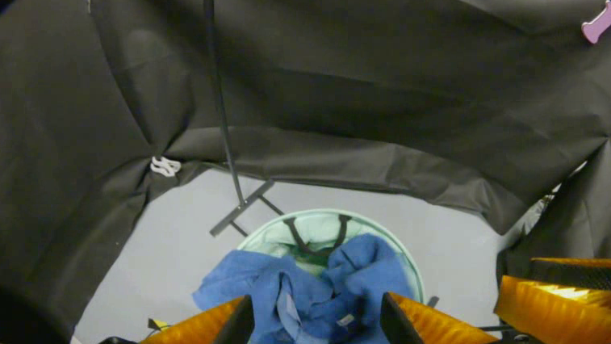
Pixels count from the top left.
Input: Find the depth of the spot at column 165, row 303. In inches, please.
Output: Roughly 23.5 inches
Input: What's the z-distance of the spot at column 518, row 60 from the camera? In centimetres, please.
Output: Roughly 38.1 centimetres
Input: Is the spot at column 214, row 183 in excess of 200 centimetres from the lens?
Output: No
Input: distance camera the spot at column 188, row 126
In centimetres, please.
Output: Roughly 74.6 centimetres
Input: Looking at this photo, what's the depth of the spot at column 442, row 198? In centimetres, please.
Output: Roughly 80.0 centimetres
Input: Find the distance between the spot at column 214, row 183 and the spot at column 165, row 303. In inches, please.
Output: Roughly 19.0 inches
